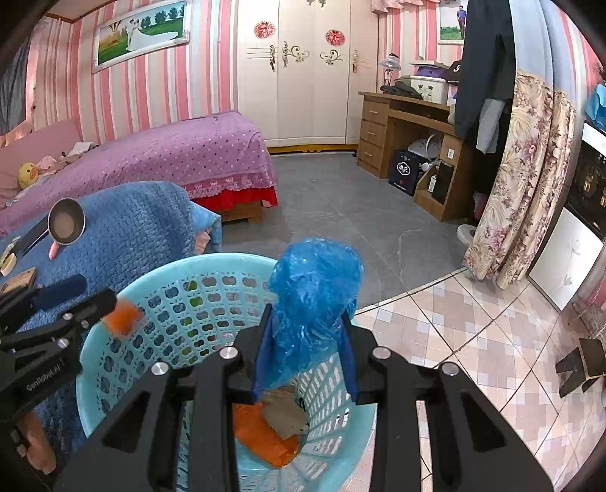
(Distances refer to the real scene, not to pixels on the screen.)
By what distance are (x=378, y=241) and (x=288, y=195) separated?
2.319 feet

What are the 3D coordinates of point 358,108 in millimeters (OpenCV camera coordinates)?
(632, -1620, 2297)

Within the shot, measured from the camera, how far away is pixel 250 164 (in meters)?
0.974

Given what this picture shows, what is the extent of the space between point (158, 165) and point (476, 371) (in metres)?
1.489

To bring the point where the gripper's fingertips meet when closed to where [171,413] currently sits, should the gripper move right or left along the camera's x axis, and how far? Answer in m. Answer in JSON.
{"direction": "left", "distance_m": 0.041}

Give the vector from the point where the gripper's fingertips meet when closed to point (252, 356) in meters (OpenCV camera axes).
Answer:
(-0.019, 0.002, -0.053)

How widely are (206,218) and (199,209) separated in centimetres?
2.9

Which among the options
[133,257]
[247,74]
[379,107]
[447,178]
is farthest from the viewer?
[247,74]

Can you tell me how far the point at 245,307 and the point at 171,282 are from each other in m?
0.093

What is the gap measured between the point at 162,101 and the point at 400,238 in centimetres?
292.9

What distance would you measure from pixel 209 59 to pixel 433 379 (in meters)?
3.158

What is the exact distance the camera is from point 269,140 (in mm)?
2252

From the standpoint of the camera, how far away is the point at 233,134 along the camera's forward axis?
36.28 inches

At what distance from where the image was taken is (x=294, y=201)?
1.463m

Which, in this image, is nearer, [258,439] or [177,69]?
[258,439]

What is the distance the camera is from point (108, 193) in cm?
36.3

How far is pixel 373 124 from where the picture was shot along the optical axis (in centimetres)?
174.3

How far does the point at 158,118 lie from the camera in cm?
211.5

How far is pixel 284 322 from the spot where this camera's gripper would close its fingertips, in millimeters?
28

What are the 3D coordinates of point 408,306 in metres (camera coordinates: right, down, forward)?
(0.400, 0.221, 0.806)

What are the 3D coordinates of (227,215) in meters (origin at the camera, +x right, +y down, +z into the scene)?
(-0.393, -0.168, 1.148)

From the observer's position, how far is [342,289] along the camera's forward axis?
10.4cm

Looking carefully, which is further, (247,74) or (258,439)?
(247,74)

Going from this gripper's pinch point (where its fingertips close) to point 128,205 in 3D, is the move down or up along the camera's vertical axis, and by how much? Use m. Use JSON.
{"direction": "up", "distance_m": 0.113}

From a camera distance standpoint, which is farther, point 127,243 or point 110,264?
point 127,243

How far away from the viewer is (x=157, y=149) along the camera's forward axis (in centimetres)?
83.9

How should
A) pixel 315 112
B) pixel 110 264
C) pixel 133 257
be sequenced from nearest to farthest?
1. pixel 110 264
2. pixel 133 257
3. pixel 315 112
